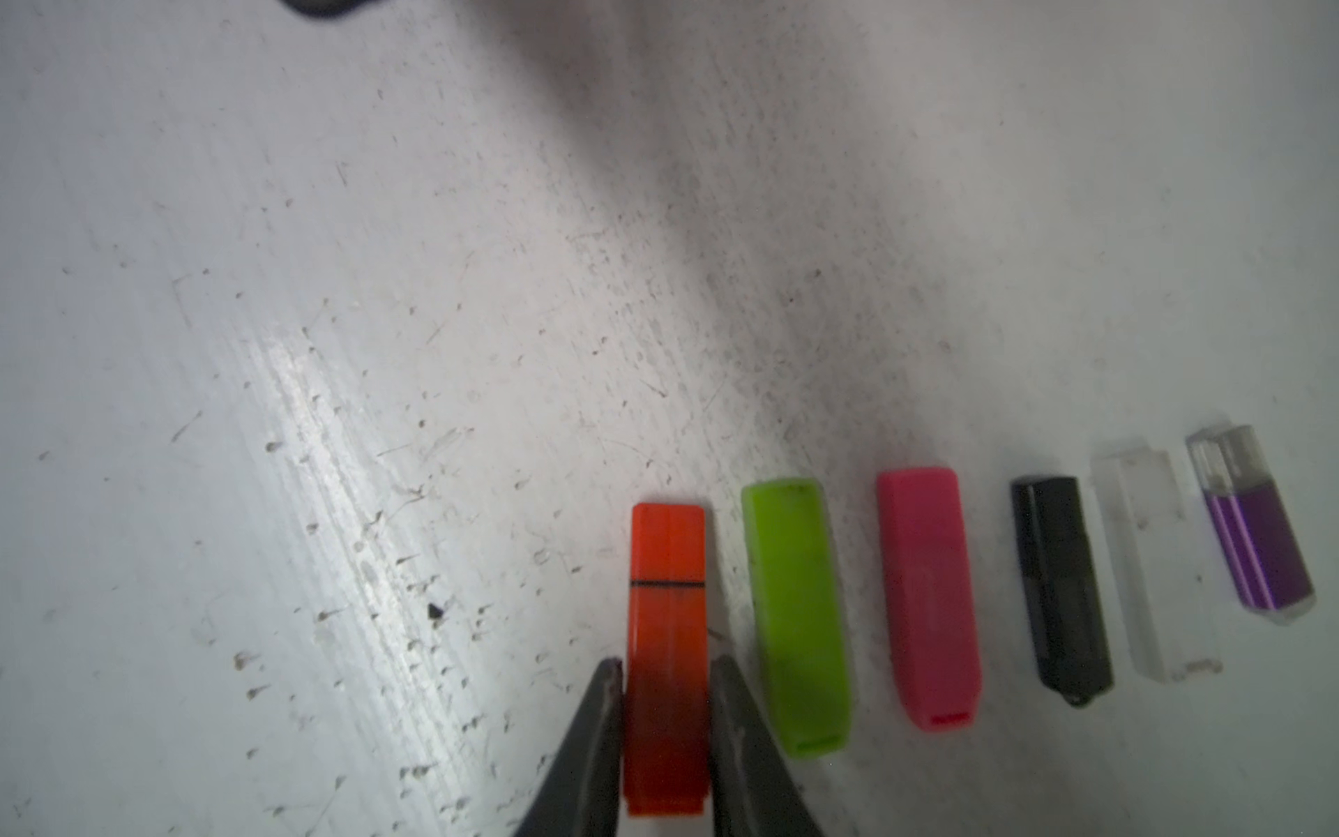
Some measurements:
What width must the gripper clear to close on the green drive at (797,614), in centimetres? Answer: 2.0 cm
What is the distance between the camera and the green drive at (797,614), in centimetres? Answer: 10.9 cm
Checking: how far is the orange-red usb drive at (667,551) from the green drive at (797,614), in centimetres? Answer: 3.4 cm
